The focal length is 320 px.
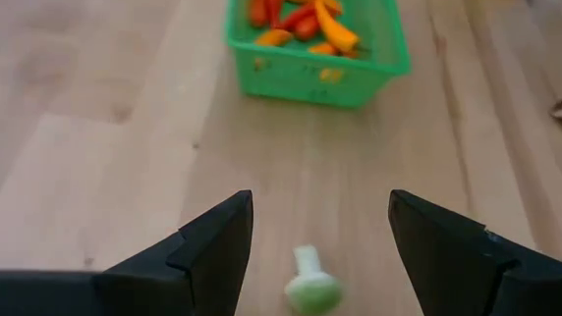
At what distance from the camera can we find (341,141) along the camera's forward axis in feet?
0.733

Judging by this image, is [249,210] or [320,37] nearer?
[249,210]

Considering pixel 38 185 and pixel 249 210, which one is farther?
pixel 38 185

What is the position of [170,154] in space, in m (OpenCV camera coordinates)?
(-0.067, -0.002, 0.197)

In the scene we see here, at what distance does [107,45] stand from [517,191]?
0.318 metres

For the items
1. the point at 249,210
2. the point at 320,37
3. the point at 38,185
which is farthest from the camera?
the point at 320,37

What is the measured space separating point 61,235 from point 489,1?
456mm

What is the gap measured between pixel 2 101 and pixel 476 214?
311mm

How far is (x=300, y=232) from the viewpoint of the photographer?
0.616 ft

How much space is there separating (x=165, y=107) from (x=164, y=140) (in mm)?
26

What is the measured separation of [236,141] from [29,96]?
12.8cm

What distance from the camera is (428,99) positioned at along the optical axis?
259 millimetres

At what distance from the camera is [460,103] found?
0.264 metres

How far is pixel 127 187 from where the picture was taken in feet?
0.600

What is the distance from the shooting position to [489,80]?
0.936 feet

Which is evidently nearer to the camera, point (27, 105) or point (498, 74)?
point (27, 105)

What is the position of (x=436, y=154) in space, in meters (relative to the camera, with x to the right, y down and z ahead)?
(0.117, -0.003, 0.233)

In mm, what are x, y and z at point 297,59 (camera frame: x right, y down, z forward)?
(9, -56, 181)

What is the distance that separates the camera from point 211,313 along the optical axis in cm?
7.1

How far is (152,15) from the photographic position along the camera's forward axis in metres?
0.250

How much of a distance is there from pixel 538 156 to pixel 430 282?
0.245 meters

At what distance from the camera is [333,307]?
0.561 feet

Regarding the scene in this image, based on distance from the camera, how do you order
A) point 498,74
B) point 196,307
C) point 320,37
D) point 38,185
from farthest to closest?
point 498,74 → point 320,37 → point 38,185 → point 196,307
